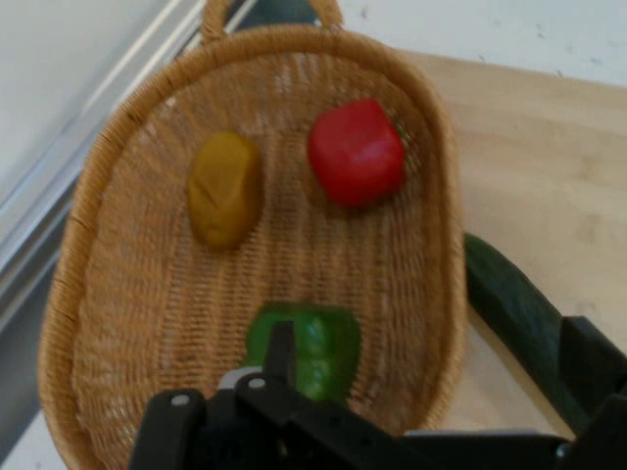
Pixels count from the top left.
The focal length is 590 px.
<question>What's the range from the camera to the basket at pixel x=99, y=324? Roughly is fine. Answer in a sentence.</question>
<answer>It's 0.42 m away.</answer>
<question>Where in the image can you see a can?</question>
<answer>I don't see a can.</answer>
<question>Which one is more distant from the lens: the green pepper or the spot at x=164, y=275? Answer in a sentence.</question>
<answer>The spot at x=164, y=275 is further.</answer>
